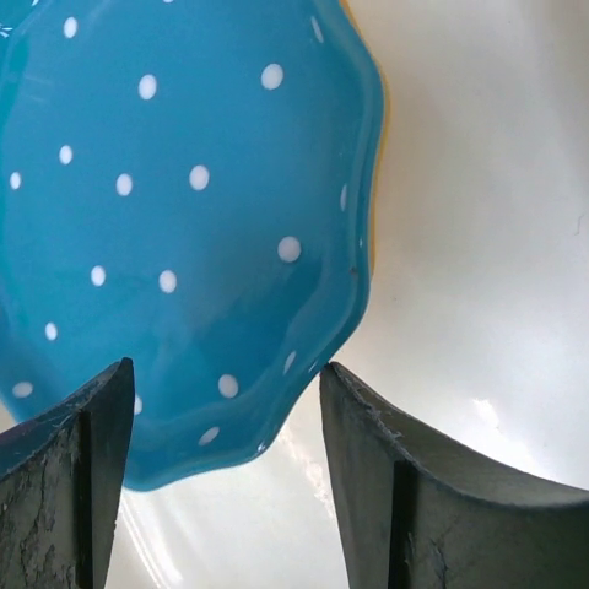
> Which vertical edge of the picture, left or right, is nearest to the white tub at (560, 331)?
right
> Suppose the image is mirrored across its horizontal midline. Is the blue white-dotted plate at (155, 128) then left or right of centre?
left
